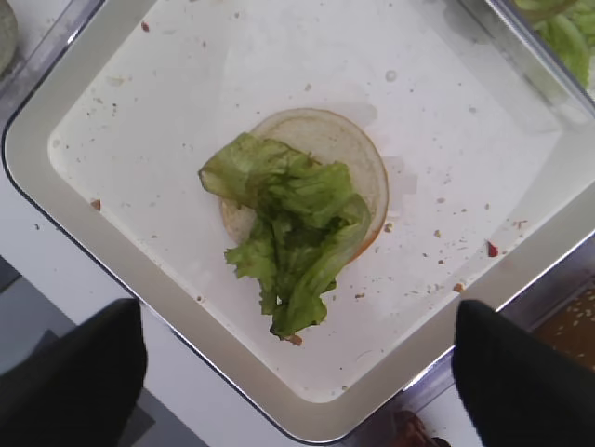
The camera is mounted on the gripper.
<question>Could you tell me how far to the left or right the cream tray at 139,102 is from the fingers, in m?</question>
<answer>0.09 to the left</answer>
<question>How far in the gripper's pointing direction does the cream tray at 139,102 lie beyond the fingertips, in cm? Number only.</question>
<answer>16</answer>
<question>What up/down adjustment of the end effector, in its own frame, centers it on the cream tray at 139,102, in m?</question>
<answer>0.04 up</answer>
